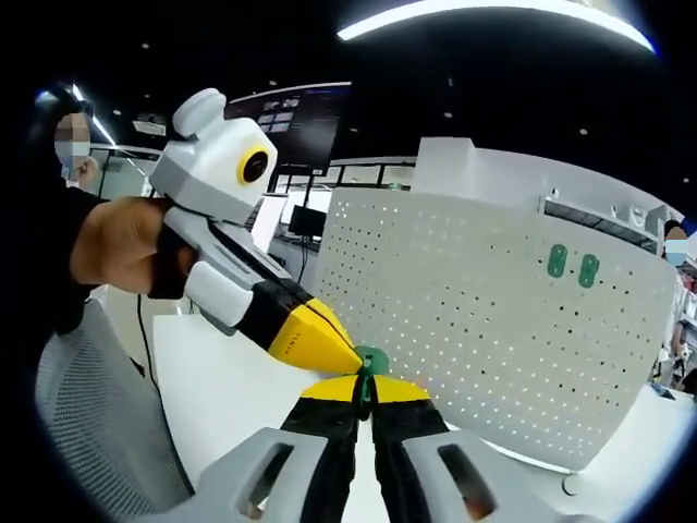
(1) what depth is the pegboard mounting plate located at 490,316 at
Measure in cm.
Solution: 28.8 centimetres
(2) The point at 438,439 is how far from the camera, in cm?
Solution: 5.0 centimetres
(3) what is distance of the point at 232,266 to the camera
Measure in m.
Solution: 0.095 metres
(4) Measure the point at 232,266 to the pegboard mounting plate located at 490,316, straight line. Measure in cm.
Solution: 32.0 centimetres
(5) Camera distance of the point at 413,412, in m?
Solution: 0.070 metres
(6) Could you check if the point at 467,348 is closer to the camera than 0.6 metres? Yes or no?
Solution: yes
